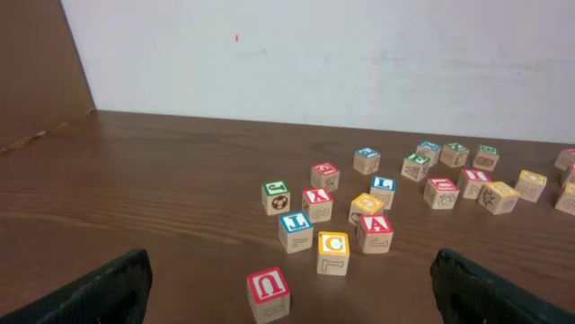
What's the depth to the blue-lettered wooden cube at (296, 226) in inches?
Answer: roughly 12.2 inches
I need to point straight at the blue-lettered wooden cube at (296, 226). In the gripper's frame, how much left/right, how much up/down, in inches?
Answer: right: 0.3 inches, down: 4.9 inches
